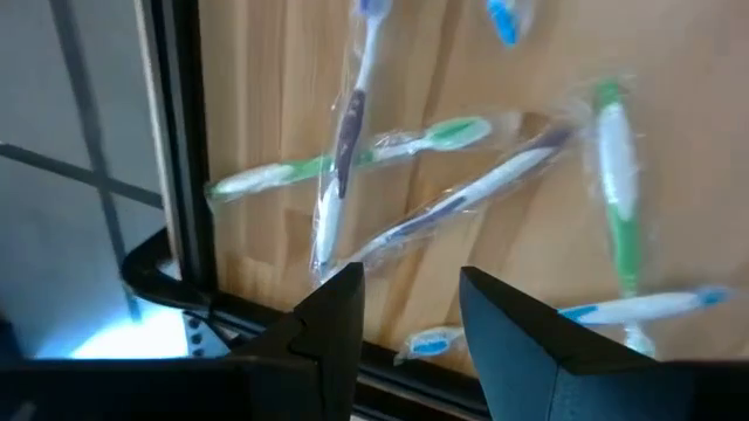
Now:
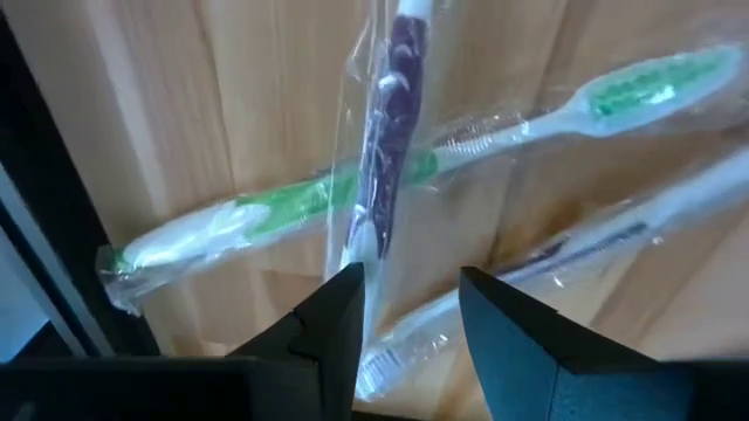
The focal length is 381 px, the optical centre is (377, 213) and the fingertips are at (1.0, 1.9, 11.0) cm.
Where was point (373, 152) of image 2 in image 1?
[341, 143]
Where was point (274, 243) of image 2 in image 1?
[293, 188]
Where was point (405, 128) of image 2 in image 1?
[356, 133]
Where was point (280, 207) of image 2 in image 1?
[298, 166]
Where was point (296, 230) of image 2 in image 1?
[305, 181]
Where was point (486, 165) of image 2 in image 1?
[397, 159]
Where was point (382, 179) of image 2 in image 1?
[343, 157]
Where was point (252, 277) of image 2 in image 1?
[279, 211]
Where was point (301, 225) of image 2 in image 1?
[307, 179]
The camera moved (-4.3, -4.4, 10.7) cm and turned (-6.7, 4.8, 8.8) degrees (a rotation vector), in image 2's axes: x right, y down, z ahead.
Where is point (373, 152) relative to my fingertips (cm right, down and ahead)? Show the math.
In image 1: (341, 143)
Lens distortion: small
Without the rotation = (341, 143) rotated by (6.7, -4.8, -8.8) degrees = (293, 104)
Parallax in x = 293 - 373 = -80 px
Pixels from centre = 293 - 377 = -84 px
Depth = (focal length · move right - pixels from centre · move ahead) / parallax = (381 · (-4.3) - (-84) · 10.7) / (-80) = (-1638.3 - (-898.8)) / (-80) = -739.5 / (-80) = 9.2 cm
Right of the camera = (x - centre x) · depth / focal length = (373 - 377) · 9.2 / 381 = -0.1 cm
Down from the camera = (y - centre y) · depth / focal length = (152 - 213) · 9.2 / 381 = -1.5 cm
Offset = (right, down, depth) - fingertips = (-0.1, -1.5, 9.2) - (1.0, 1.9, 11.0) = (-1.1, -3.4, -1.8) cm
Between the fingers? no
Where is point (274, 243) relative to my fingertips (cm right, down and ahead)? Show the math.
In image 1: (293, 188)
Lens distortion: small
Without the rotation = (293, 188) rotated by (6.7, -4.8, -8.8) degrees = (251, 158)
Parallax in y = 158 - 243 = -85 px
Pixels from centre = 158 - 213 = -55 px
Depth = (focal length · move down - pixels from centre · move ahead) / parallax = (381 · (-4.4) - (-55) · 10.7) / (-85) = (-1676.4 - (-588.5)) / (-85) = -1087.9 / (-85) = 12.8 cm
Right of the camera = (x - centre x) · depth / focal length = (274 - 377) · 12.8 / 381 = -3.5 cm
Down from the camera = (y - centre y) · depth / focal length = (243 - 213) · 12.8 / 381 = 1.0 cm
Offset = (right, down, depth) - fingertips = (-3.5, 1.0, 12.8) - (1.0, 1.9, 11.0) = (-4.5, -0.9, 1.8) cm
Between the fingers? no
